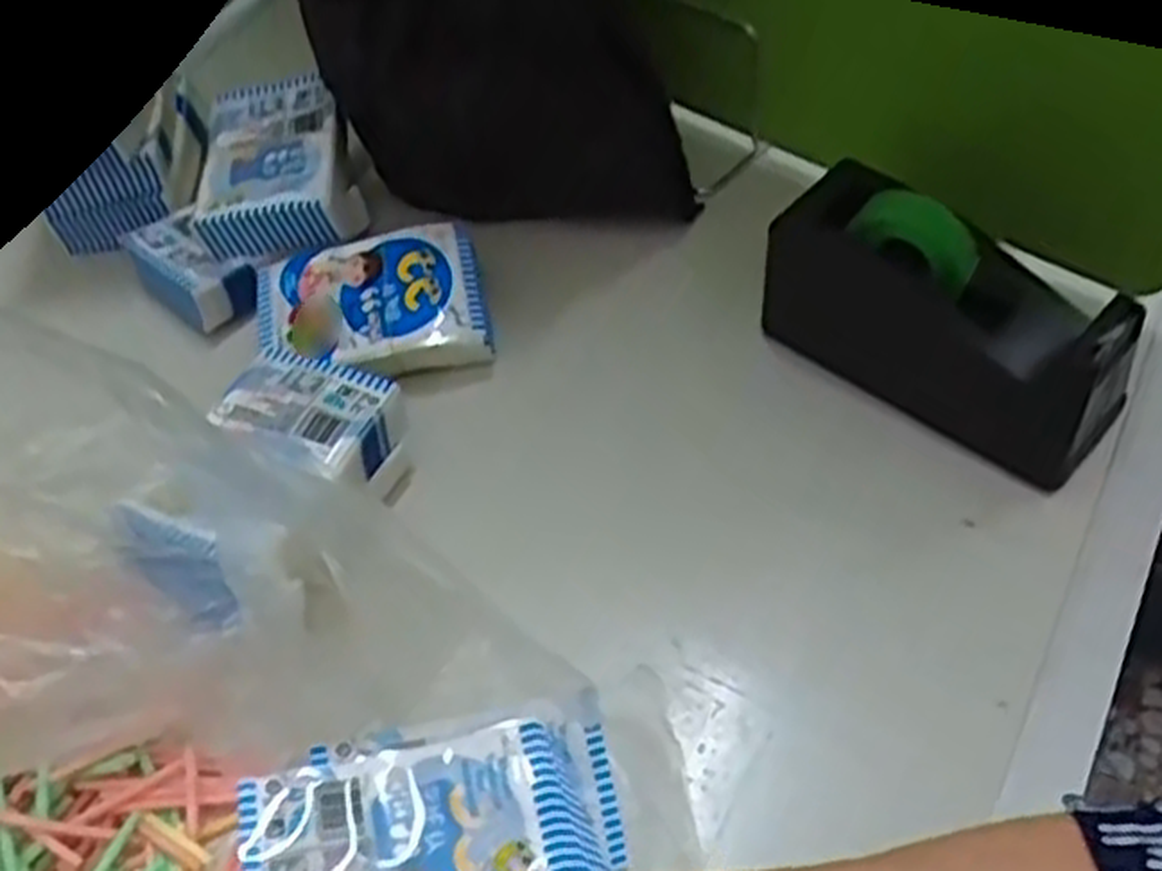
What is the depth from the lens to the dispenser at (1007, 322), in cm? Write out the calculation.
Opposite edges: (767, 233), (1121, 412)
True size parallel to the image plane ≈ 16.8 cm
Apparent size = sqrt((1121 - 767)^2 + (412 - 233)^2) = 397 px
Focal length ≈ 1120 px
Distance = focal length * true size / apparent size = 1120 * 16.8 / 397 = 47.4 cm
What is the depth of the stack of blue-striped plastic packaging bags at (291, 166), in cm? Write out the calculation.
Opposite edges: (280, 80), (280, 257)
True size parallel to the image plane ≈ 9.1 cm
Apparent size = 257 - 80 = 177 px
Distance = focal length * true size / apparent size = 1120 * 9.1 / 177 = 57.6 cm
